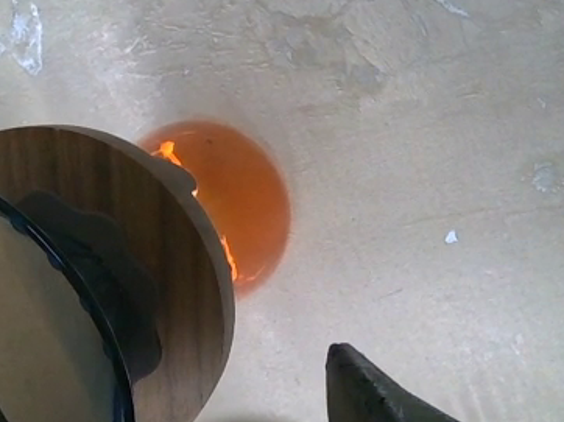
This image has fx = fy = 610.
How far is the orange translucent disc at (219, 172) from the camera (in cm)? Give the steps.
Actual size ≈ 8.0 cm
Endpoints: (187, 122), (278, 262)
Size in pixels = √((278 - 187)² + (262 - 122)²) = 167 px
Depth = focal length × actual size / size in pixels = 610 × 8.0 / 167 = 29.2 cm
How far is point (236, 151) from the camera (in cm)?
28.6
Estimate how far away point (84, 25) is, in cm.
29.2
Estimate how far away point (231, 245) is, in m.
0.30
